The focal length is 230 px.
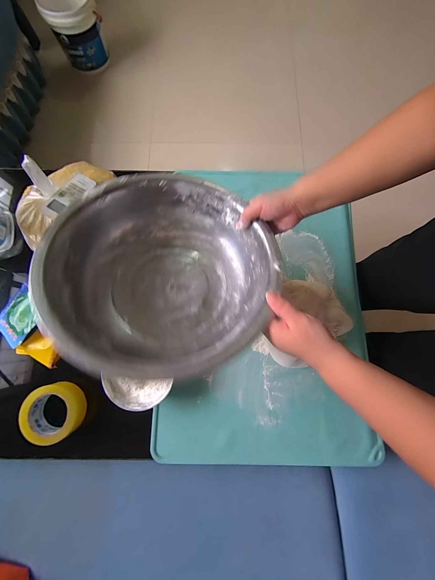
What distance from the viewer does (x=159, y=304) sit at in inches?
16.00

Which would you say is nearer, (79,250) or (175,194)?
(79,250)

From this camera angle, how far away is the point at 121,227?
425mm

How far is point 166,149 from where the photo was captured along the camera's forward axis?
4.168ft

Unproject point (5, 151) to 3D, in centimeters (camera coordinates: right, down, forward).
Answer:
(-98.9, -64.4, 106.6)

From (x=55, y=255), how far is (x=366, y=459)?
70.0cm

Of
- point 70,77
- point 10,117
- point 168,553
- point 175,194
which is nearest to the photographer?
point 175,194

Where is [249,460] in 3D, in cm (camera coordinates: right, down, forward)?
(6.6, 35.2, 47.1)

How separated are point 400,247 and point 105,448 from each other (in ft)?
2.561

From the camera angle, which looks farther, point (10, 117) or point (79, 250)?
point (10, 117)

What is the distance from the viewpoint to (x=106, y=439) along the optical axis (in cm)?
52.1

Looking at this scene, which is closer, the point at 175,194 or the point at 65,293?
the point at 65,293

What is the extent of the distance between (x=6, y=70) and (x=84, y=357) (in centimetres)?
161.8

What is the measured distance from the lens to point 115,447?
0.505 metres

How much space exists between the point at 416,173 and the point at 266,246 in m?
0.219

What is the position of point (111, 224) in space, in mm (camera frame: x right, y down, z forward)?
(-191, -117, 412)

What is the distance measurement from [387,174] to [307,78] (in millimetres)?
1682

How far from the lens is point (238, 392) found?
0.520m

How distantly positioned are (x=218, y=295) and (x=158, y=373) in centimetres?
19.5

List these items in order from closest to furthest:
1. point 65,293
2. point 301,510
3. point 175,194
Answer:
point 65,293
point 175,194
point 301,510

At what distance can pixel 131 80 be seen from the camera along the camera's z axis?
140.6 cm

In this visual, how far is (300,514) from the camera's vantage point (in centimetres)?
55.6

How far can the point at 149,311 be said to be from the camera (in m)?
0.396
